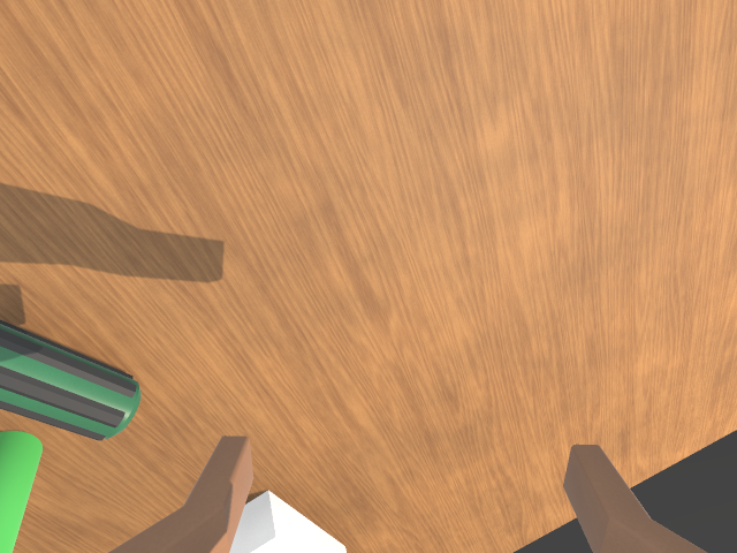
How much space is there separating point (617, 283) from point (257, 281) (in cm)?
21.7

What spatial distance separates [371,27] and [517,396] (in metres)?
0.25

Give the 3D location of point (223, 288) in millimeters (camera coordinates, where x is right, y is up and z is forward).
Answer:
(-63, -5, 210)

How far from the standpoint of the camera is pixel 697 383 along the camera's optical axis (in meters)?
0.39

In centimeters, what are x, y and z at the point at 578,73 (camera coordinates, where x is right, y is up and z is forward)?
(9.2, 8.9, 21.0)

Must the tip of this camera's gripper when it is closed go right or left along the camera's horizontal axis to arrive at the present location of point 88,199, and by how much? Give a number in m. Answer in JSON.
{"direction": "left", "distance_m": 0.114}

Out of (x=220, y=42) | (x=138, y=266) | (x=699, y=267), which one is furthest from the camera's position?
(x=699, y=267)

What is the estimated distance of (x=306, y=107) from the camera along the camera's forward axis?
0.595 ft

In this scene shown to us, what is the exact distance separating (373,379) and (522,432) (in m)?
0.14

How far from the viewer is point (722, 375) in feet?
1.29

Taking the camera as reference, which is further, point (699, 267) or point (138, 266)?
point (699, 267)

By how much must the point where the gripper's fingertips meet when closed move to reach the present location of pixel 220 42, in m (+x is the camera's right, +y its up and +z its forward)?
(-0.062, 0.135, 0.019)

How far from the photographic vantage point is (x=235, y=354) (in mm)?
230

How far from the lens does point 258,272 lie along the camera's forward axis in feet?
0.69

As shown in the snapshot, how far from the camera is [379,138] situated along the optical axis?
0.20 meters

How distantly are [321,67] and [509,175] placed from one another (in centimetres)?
10.2

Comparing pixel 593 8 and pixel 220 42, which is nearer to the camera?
pixel 220 42

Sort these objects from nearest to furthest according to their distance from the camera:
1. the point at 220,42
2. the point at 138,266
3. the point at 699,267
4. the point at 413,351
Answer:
the point at 220,42 → the point at 138,266 → the point at 413,351 → the point at 699,267

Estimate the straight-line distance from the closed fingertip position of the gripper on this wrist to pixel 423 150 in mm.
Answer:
127

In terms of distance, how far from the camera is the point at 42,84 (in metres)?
0.15

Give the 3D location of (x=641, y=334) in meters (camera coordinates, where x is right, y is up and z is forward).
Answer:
(0.188, -0.040, 0.328)

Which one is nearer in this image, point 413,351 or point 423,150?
point 423,150

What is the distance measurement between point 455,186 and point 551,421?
0.710 ft

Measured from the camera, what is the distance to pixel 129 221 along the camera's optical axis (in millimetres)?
182

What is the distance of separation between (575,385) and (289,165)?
257 mm

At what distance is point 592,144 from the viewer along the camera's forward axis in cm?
23.2
